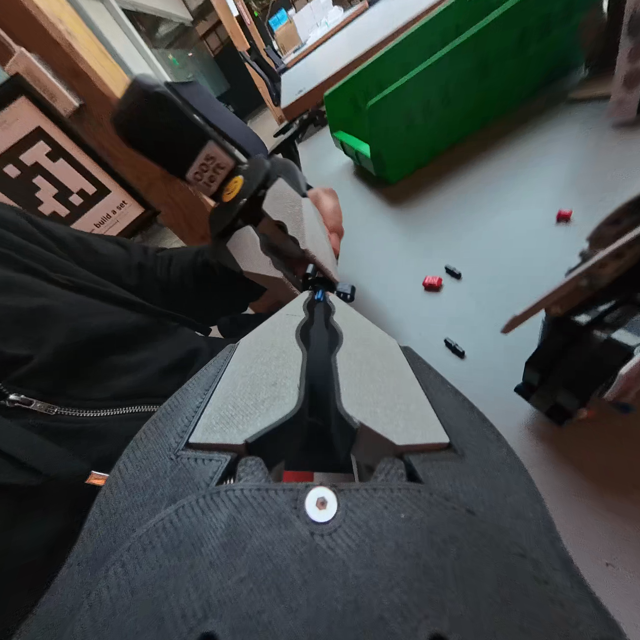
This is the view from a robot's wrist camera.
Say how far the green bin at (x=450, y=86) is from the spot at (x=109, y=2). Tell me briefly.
The distance of the green bin at (x=450, y=86) from the spot at (x=109, y=2) is about 551 centimetres.
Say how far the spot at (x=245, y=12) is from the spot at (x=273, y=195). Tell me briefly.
The distance of the spot at (x=245, y=12) from the spot at (x=273, y=195) is about 666 centimetres.
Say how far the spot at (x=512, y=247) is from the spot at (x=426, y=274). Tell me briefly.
The distance of the spot at (x=512, y=247) from the spot at (x=426, y=274) is about 7 centimetres.
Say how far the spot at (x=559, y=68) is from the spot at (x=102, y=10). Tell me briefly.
The distance of the spot at (x=559, y=68) from the spot at (x=102, y=10) is about 547 centimetres.
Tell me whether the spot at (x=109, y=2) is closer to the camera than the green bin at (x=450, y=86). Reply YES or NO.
NO.
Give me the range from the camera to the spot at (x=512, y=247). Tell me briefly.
The spot at (x=512, y=247) appears at a camera distance of 22 centimetres.
